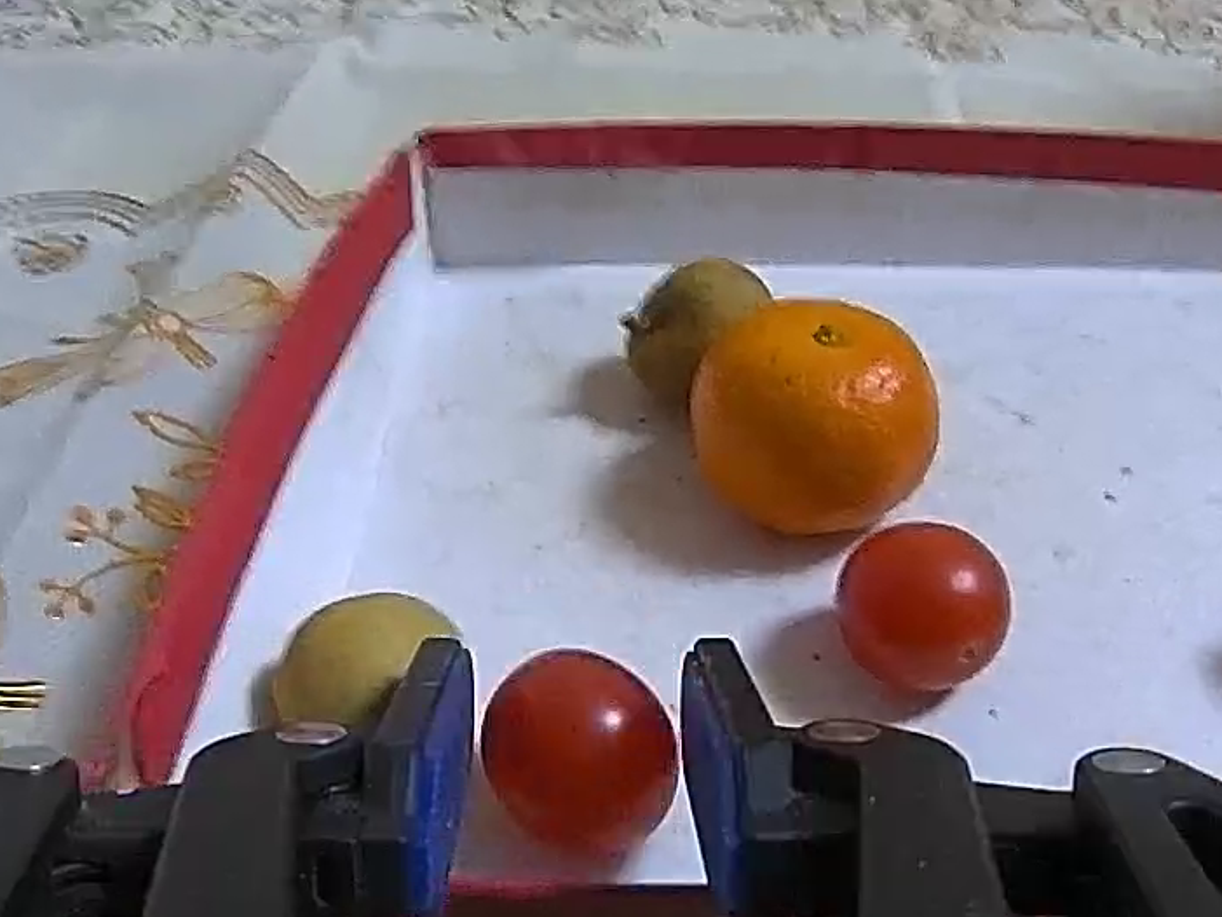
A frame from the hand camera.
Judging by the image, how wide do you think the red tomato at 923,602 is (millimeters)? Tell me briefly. Around 27 mm across.
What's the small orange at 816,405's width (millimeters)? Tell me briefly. About 43 mm across.
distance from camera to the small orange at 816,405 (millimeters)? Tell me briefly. Roughly 217 mm from the viewpoint.
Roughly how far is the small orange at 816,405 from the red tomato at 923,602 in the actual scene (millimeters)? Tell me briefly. That's roughly 42 mm.
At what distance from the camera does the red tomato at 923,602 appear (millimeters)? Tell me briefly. The red tomato at 923,602 sits about 190 mm away.
